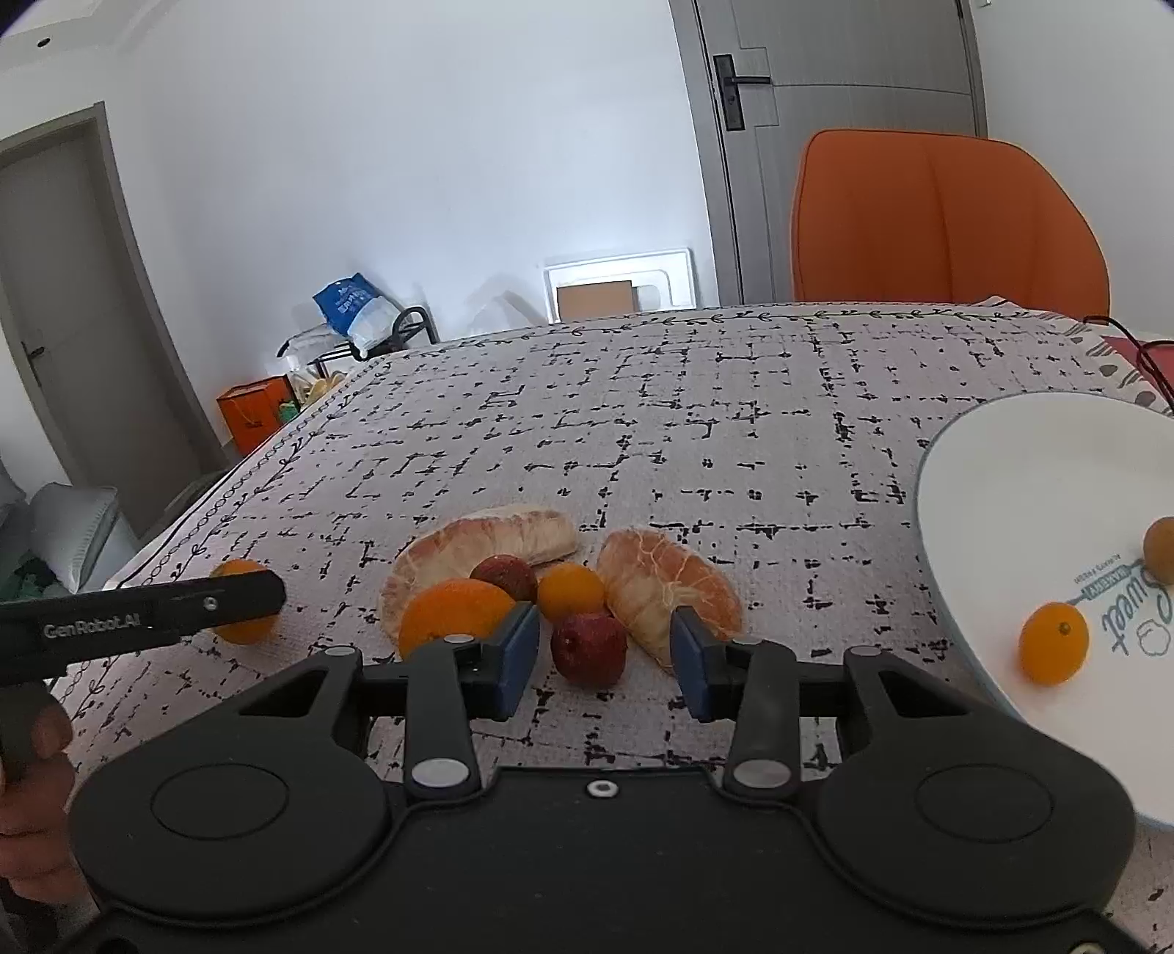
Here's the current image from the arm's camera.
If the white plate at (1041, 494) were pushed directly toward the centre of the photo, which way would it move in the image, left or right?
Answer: left
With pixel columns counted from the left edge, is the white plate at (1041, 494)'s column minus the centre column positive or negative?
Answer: positive
